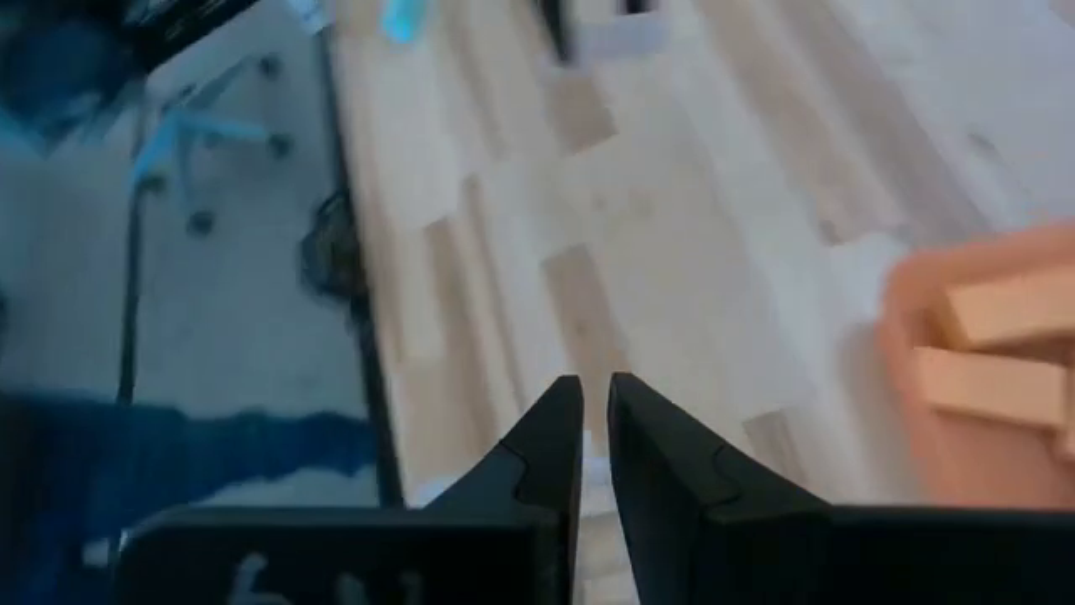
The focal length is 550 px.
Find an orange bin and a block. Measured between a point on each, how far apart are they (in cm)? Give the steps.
Orange bin: at (991, 464), depth ≈ 27.3 cm
Block: at (991, 387), depth ≈ 27.0 cm
Difference in the image plane ≈ 4.0 cm
Depth difference = 27.3 − 27.0 = 0.3 cm
Distance = √(difference in the image plane² + depth difference²) = √(4.0² + 0.3²) = 4.0 cm
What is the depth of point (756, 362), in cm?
32.8
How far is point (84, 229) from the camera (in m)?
2.221
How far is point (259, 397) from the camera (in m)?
1.591
